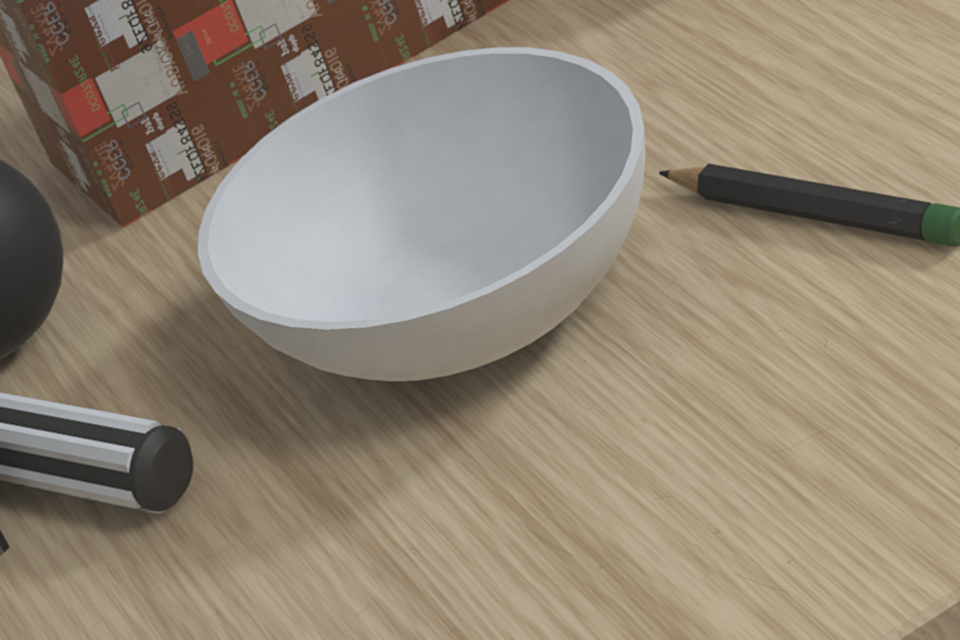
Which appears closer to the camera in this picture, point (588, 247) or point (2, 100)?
point (588, 247)

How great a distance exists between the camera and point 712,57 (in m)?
0.771

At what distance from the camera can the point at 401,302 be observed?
27.86 inches

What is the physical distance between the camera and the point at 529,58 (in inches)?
28.19

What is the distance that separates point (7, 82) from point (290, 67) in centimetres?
14.6

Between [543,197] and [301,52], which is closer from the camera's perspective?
[543,197]

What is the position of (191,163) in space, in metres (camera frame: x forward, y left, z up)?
(0.796, 0.093, 0.050)

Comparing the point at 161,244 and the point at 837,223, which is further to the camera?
the point at 161,244

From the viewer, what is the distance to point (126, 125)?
2.552 ft

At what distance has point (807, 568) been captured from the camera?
0.581 metres

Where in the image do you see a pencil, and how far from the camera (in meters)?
(823,202), 0.679 meters

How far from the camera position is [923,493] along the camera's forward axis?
589mm

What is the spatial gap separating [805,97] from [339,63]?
16.2 cm

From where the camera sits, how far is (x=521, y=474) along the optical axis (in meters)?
0.638

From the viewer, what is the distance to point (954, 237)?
0.655 metres

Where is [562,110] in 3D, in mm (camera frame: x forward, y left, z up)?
(715, -24, 61)

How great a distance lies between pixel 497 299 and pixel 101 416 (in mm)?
118

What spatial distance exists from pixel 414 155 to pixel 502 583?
6.82 inches
